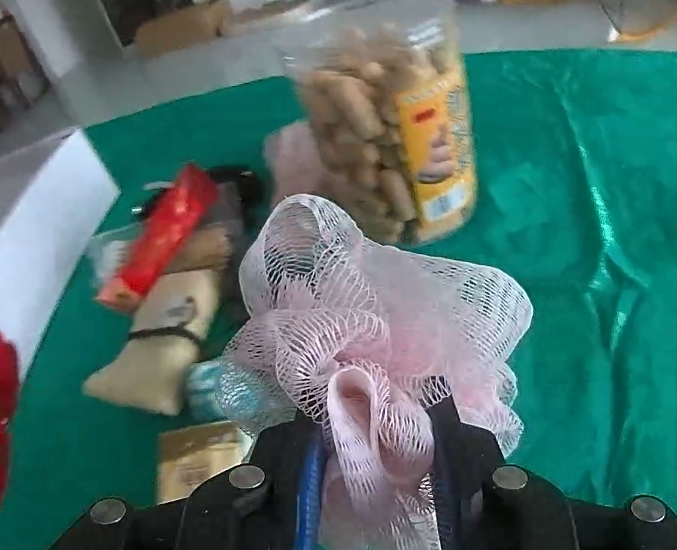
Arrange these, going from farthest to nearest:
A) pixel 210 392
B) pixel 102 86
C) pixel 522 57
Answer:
pixel 102 86
pixel 522 57
pixel 210 392

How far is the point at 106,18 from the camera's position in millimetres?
2852

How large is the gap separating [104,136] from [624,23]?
1949 millimetres

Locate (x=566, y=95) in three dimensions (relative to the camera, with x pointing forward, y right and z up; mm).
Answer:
(387, 220, 176)

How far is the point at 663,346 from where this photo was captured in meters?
0.215

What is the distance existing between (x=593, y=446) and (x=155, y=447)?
0.261m

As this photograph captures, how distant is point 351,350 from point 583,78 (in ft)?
1.446

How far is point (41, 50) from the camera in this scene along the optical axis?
3081mm

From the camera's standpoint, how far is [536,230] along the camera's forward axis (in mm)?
295

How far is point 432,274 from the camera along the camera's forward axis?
131mm

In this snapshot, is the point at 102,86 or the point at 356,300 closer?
the point at 356,300

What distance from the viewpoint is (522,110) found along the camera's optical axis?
1.269ft

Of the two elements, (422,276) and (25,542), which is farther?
(25,542)

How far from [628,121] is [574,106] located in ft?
0.182

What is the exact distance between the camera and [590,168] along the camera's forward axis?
31.7cm

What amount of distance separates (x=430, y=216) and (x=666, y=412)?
19.0 centimetres

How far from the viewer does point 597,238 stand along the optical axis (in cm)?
27.6

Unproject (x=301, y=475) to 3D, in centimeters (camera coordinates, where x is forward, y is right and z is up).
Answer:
(8.1, -0.7, -3.8)

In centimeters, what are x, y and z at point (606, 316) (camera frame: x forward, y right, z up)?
(24.0, 15.8, -2.5)

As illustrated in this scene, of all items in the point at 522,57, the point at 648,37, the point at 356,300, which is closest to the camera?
the point at 356,300

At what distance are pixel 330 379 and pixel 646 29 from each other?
2082mm

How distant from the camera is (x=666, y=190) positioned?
0.925ft

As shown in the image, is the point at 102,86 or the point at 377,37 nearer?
the point at 377,37
